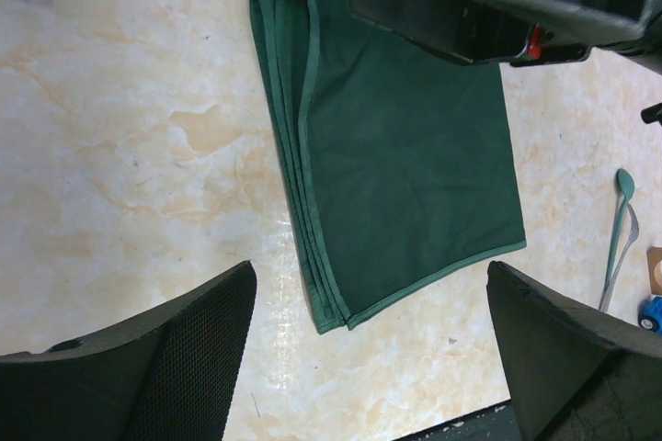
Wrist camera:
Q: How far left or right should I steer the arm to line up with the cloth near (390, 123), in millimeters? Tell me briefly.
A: Maybe 15 millimetres to the right.
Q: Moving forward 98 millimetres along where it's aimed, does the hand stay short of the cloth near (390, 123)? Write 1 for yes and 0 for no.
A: 1
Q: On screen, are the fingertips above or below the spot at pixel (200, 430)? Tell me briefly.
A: In the picture, the fingertips are above the spot at pixel (200, 430).
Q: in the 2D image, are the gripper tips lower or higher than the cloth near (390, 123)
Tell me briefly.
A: In the 2D image, the gripper tips appear lower than the cloth near (390, 123).
